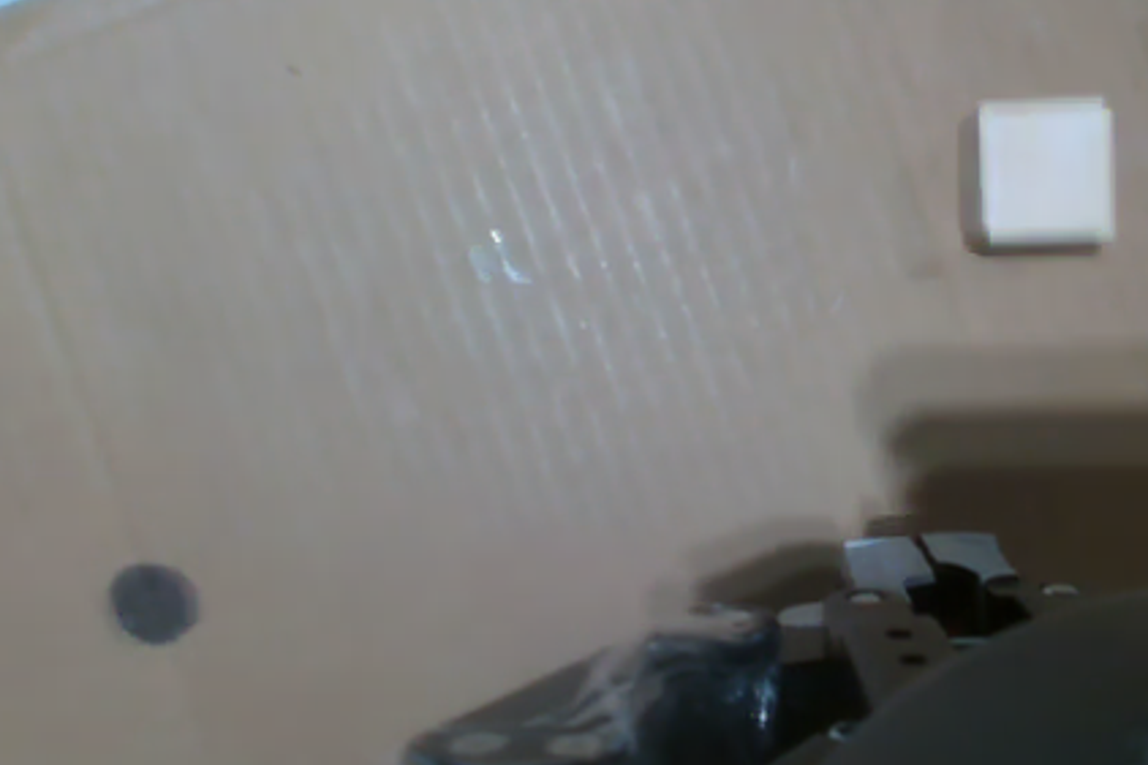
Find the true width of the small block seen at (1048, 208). Around 3.1cm, I'd say.
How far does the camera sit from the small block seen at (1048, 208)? Around 28.4cm.
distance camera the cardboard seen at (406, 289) It's 31.7cm away.
